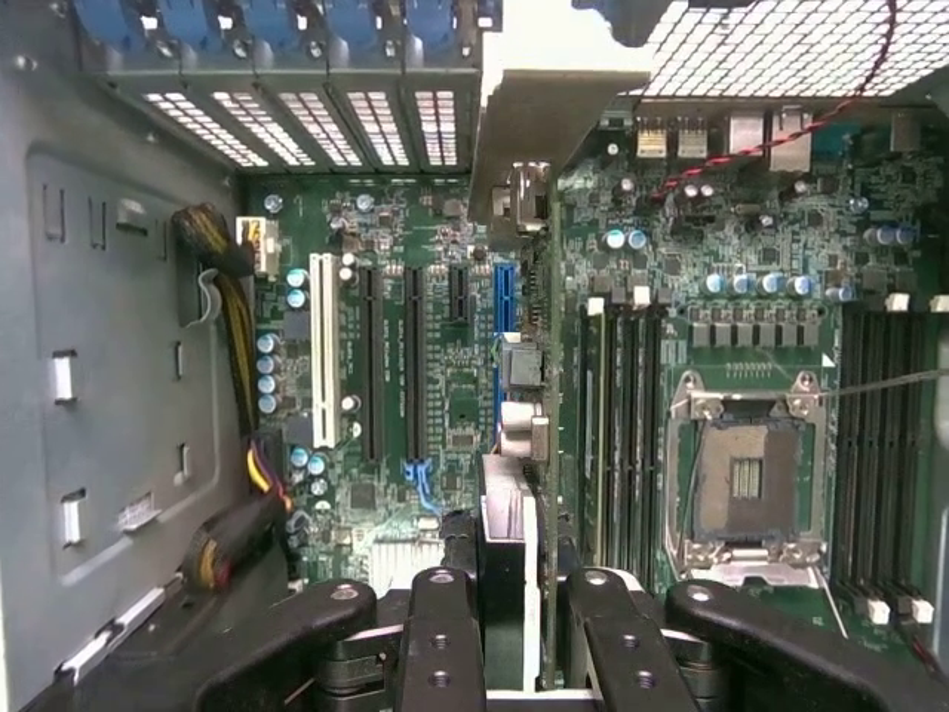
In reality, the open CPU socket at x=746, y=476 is 7.5 cm wide.
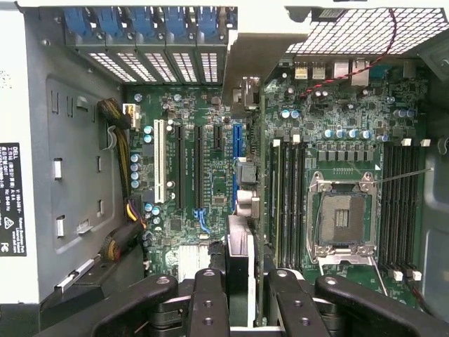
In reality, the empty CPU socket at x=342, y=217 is 5.0 cm wide.
